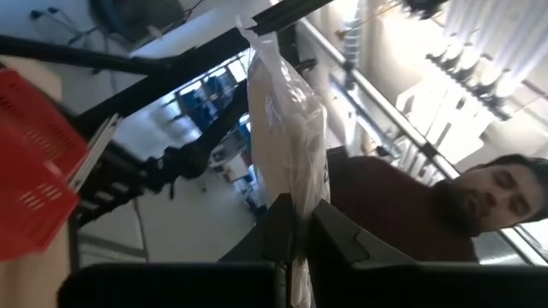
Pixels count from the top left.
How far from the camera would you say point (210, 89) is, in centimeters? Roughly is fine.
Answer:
475 cm
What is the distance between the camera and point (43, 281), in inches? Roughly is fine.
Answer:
13 in
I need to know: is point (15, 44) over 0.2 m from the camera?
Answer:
yes
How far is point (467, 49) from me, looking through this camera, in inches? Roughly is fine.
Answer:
83 in
